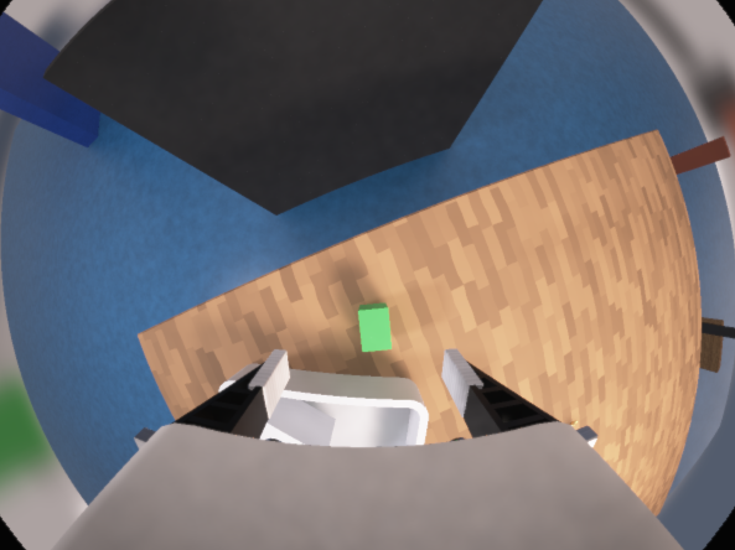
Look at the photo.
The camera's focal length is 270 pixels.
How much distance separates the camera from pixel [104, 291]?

Roughly 1174 mm.

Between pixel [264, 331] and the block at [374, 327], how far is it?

roughly 106 mm

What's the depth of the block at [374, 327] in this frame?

The camera is 201 mm from the block at [374, 327].

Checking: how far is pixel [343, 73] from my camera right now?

That's 444 mm.

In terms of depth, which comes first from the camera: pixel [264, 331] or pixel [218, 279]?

Closer: pixel [264, 331]

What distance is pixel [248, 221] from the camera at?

Roughly 1157 mm from the viewpoint.

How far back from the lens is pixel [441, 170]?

Roughly 1145 mm from the viewpoint.

